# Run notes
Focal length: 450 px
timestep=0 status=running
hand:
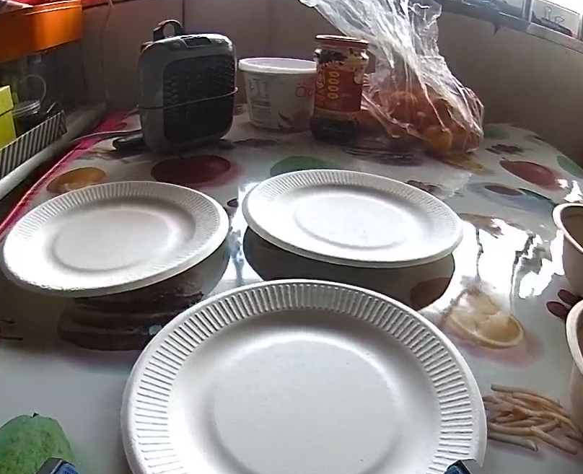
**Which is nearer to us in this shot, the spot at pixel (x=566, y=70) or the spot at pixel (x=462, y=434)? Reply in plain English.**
The spot at pixel (x=462, y=434) sits closer.

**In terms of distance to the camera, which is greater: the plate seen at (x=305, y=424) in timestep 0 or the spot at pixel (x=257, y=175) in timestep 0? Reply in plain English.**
The spot at pixel (x=257, y=175) in timestep 0, I'd say.

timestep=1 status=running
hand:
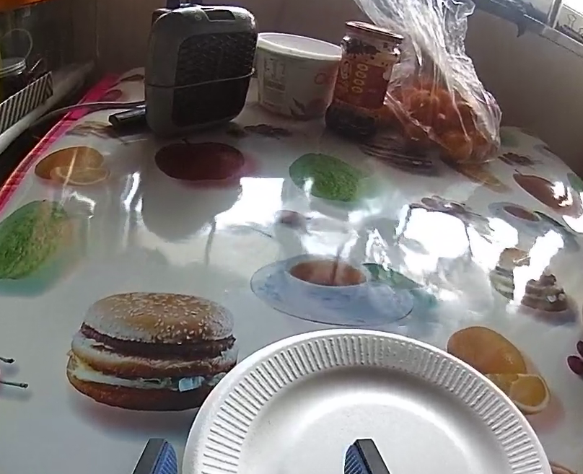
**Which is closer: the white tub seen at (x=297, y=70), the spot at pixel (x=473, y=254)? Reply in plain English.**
The spot at pixel (x=473, y=254) is closer.

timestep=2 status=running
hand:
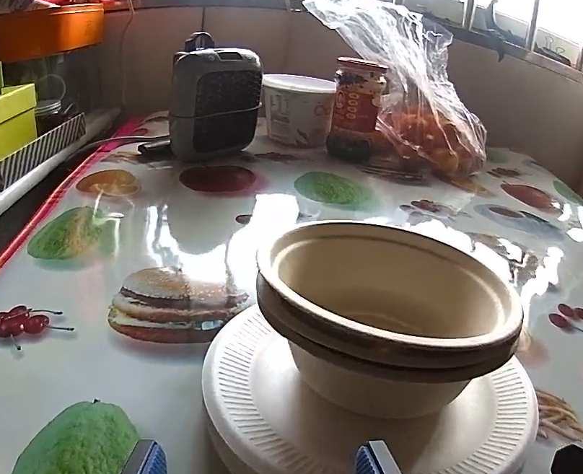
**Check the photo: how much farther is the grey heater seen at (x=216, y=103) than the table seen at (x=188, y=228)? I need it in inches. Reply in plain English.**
4.3 inches behind.

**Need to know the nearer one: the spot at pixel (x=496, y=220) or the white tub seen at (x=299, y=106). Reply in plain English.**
I'd say the spot at pixel (x=496, y=220).

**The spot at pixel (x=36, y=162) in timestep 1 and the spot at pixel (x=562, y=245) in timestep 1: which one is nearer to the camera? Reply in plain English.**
The spot at pixel (x=36, y=162) in timestep 1 is closer.

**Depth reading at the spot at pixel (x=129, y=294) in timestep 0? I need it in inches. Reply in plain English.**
The camera is 10.7 inches from the spot at pixel (x=129, y=294) in timestep 0.

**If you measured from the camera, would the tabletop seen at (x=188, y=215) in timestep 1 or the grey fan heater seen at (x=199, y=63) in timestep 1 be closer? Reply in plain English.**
the tabletop

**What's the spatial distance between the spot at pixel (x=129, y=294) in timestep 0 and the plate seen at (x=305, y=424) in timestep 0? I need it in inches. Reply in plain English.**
About 5.8 inches, straight-line.

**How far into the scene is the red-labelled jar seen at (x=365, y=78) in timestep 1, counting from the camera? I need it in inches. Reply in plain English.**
About 18.4 inches.

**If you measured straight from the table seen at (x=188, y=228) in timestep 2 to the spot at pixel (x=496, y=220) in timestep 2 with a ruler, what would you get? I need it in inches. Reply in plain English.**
13.5 inches

